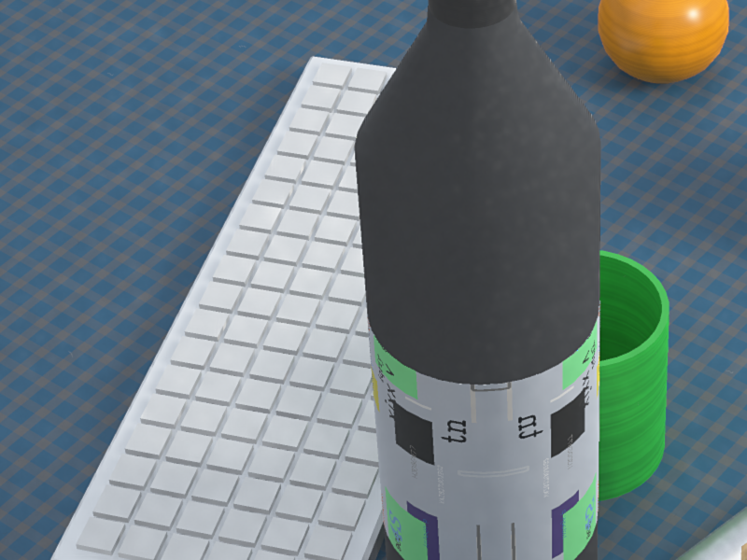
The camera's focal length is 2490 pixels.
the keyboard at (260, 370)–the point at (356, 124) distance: 7.0 inches
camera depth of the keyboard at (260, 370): 44.0 inches
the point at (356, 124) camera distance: 48.9 inches
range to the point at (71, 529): 41.6 inches
